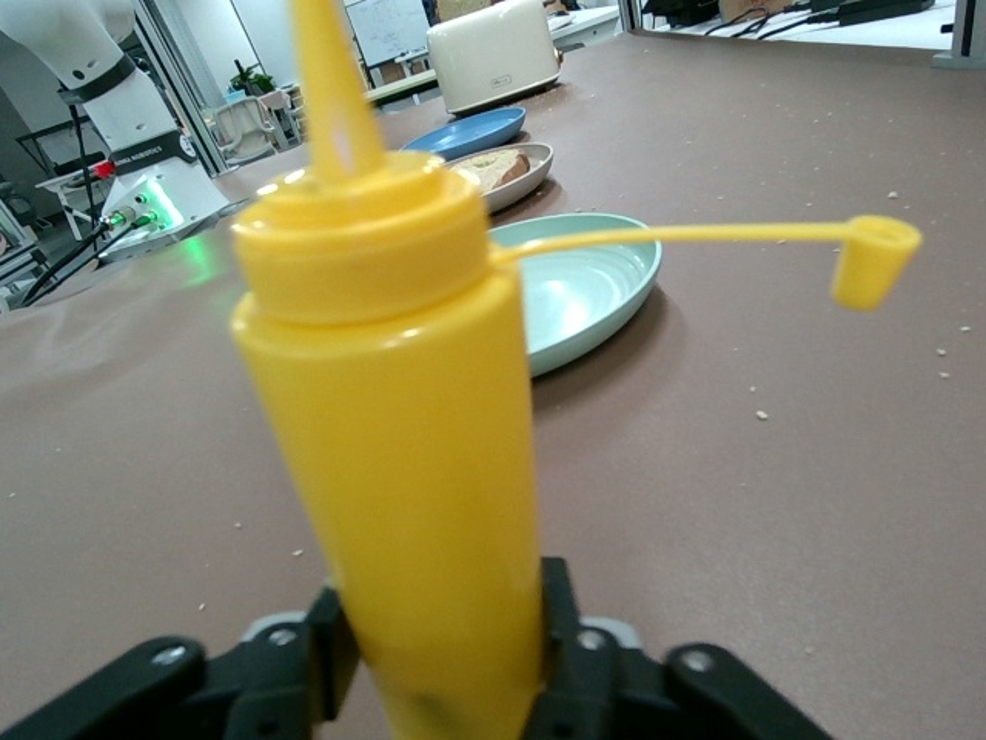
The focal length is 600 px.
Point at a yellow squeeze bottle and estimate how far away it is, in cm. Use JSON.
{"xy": [378, 322], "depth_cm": 7.4}
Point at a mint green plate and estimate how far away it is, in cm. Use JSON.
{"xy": [583, 293], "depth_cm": 35.9}
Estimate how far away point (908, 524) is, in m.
0.18
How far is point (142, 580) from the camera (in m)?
0.27
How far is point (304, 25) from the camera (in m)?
0.07
